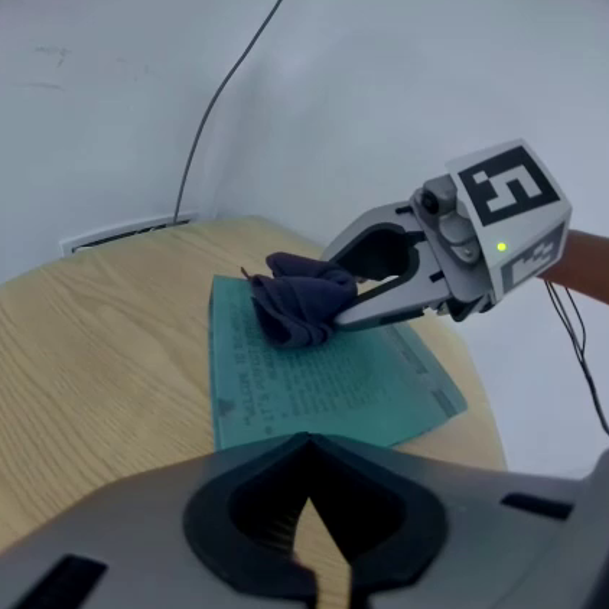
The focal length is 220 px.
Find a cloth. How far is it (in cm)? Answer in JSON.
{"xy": [298, 305], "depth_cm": 15.5}
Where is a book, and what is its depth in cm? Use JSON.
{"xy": [319, 384], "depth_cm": 14.5}
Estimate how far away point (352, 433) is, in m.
0.12
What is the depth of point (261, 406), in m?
0.12
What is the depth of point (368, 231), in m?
0.18
